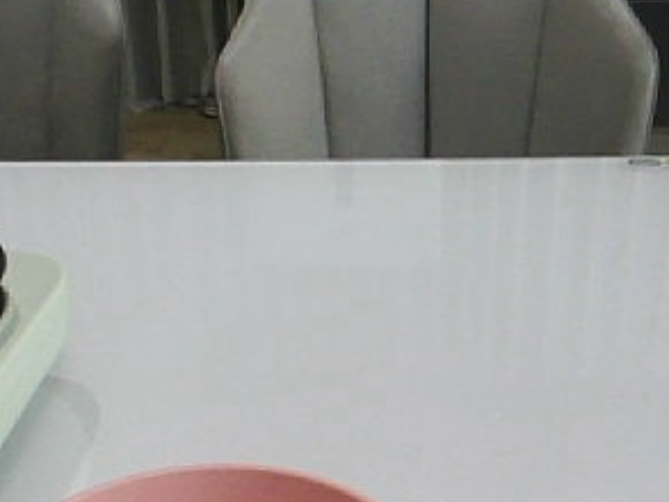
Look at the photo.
Compute the depth of the point at (530,65) in camera coordinates.
A. 1307 mm B. 4871 mm C. 2523 mm D. 9405 mm
A
Please tell me the depth of the point at (414,384) as seen from the camera.
A. 554 mm B. 340 mm C. 905 mm
A
Find the depth of the point at (113,51).
A. 3102 mm B. 6474 mm C. 1486 mm
C
between the point at (601,258) and the point at (418,87) which is further from camera
A. the point at (418,87) B. the point at (601,258)
A
